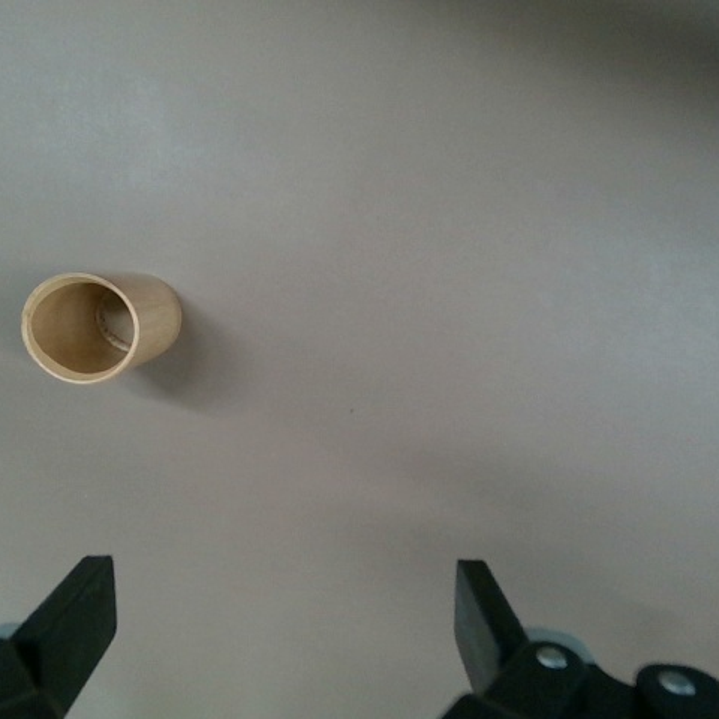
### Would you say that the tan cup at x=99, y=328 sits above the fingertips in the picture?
Yes.

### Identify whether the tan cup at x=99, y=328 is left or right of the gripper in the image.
Left.

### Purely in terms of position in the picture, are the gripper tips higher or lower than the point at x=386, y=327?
Lower.

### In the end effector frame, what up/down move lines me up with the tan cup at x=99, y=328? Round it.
5 cm up.

